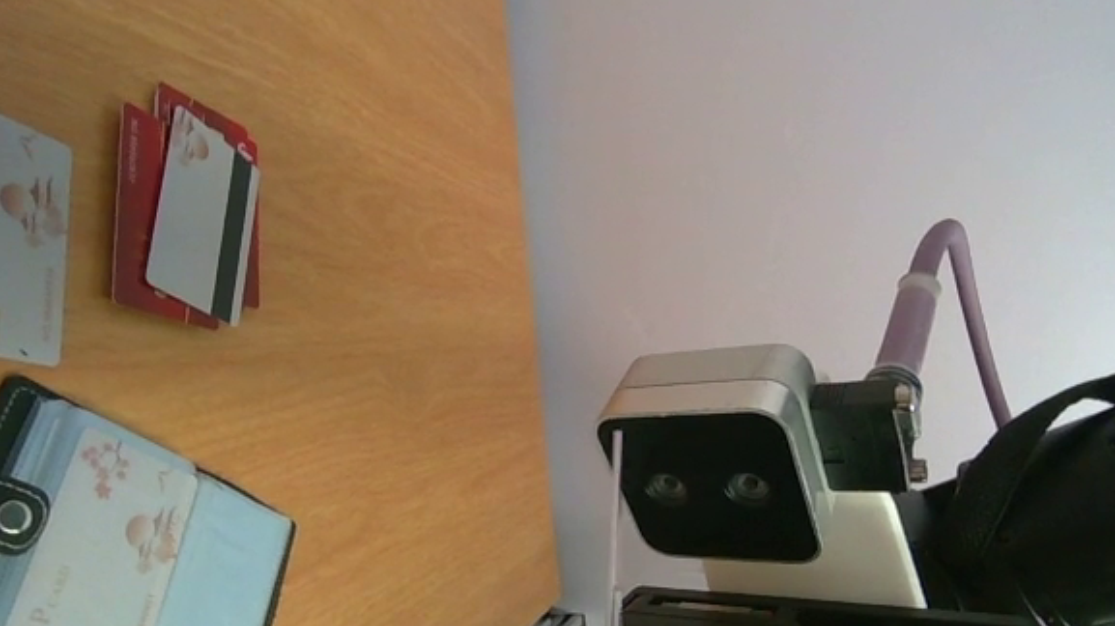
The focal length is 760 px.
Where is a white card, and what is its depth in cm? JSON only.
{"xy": [80, 625], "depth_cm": 26.0}
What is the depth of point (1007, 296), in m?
0.682
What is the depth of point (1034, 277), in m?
0.675
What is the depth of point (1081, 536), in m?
0.202
